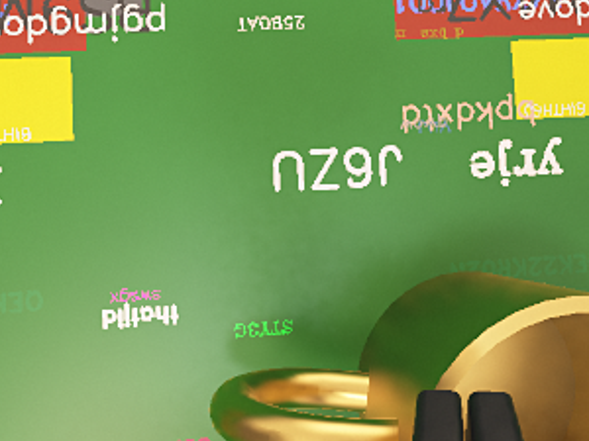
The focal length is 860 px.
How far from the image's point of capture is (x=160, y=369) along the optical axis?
9.68 inches

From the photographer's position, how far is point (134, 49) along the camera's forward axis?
24.7cm

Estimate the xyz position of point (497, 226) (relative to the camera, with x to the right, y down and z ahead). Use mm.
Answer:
(59, 2, 248)

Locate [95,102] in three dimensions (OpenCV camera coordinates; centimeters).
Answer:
(-5.6, -3.3, 24.7)

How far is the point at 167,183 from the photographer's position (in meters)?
0.247

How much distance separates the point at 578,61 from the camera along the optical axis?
24.9 centimetres

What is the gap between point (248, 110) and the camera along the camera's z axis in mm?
247

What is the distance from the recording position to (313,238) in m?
0.247

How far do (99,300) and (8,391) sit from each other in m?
0.033

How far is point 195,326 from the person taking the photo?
0.807 feet

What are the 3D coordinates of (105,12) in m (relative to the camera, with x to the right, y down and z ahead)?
(-0.054, -0.059, 0.247)

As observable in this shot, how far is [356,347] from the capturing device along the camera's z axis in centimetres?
24.7

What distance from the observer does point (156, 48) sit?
24.7 centimetres
